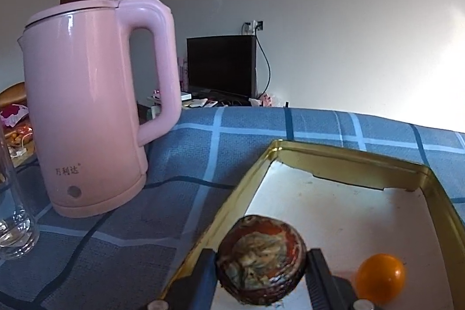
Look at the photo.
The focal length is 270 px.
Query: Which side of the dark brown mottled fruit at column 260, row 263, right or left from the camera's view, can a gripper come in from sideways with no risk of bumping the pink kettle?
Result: right
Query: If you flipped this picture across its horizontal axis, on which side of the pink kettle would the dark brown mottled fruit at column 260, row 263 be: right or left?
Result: right
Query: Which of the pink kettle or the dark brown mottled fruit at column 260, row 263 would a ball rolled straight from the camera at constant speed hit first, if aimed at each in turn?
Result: the dark brown mottled fruit
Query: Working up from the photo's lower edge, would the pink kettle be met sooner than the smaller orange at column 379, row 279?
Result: no
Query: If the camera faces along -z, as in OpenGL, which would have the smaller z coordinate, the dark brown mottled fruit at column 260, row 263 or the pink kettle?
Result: the pink kettle
